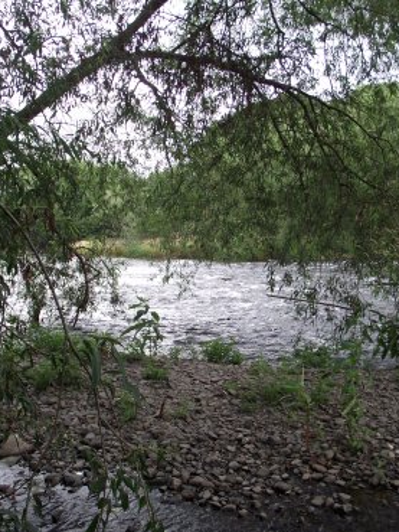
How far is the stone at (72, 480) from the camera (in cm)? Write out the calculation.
Opposite edges: (62, 479), (82, 479)
Real size: about 15.5 cm
Size in pixels = 82 - 62 = 20 px
Focal length: about 580 px
Depth = focal length * real size / size in pixels = 580 * 15.5 / 20 = 449.5 cm
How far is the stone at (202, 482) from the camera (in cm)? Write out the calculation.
Opposite edges: (189, 479), (213, 484)
Real size: about 18.1 cm
Size in pixels = sqrt((213 - 189)^2 + (484 - 479)^2) = 25 px
Depth = focal length * real size / size in pixels = 580 * 18.1 / 25 = 419.9 cm
